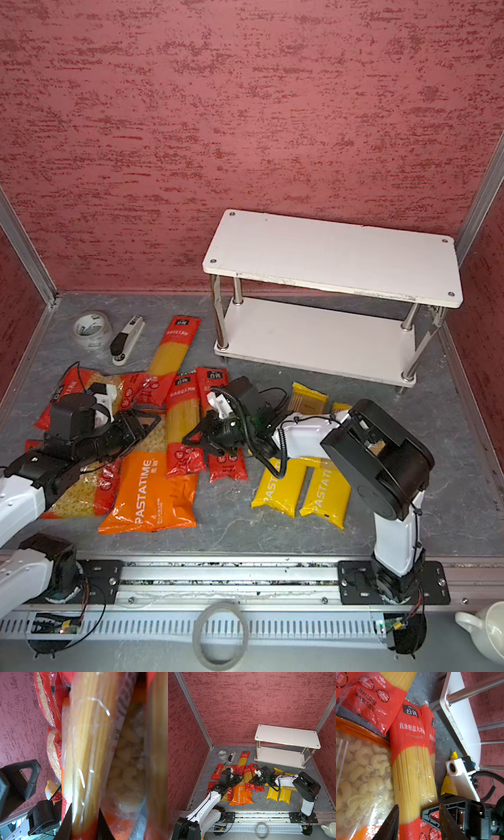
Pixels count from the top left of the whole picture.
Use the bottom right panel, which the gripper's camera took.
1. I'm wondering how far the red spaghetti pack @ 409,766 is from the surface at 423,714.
A straight line from the surface at 423,714 to the red spaghetti pack @ 409,766 would be 5.0 inches long.
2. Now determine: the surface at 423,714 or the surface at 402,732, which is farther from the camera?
Seen from the camera, of the surface at 423,714 and the surface at 402,732 the further one is the surface at 423,714.
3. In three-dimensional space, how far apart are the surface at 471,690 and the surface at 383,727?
Between the surface at 471,690 and the surface at 383,727, the distance is 8.5 inches.
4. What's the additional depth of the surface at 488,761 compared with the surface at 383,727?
The camera's distance to the surface at 488,761 is greater than its distance to the surface at 383,727 by 22.6 inches.
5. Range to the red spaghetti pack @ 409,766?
The image puts the red spaghetti pack @ 409,766 at a depth of 6.3 inches.
